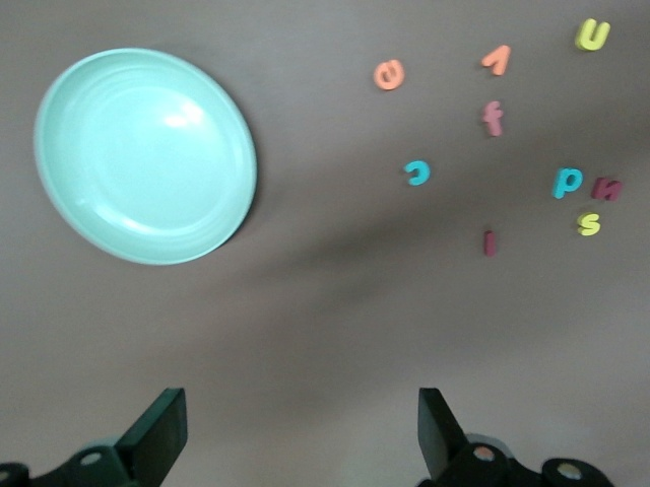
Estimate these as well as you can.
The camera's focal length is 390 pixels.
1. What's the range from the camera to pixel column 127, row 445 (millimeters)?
114 millimetres.
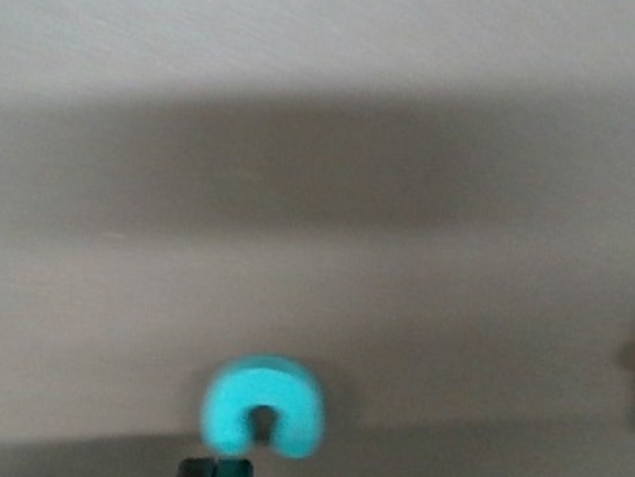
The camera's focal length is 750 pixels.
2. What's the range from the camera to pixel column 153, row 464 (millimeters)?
171 millimetres.
